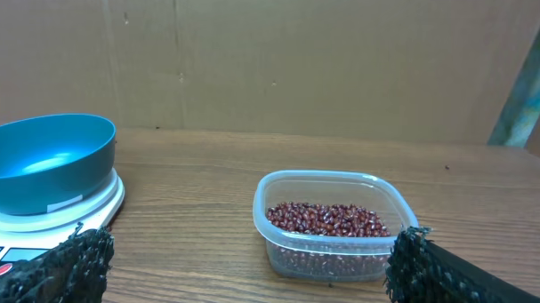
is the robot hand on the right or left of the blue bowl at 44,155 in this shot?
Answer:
right
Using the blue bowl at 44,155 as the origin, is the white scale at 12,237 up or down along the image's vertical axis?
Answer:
down
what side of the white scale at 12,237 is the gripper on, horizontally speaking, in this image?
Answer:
right
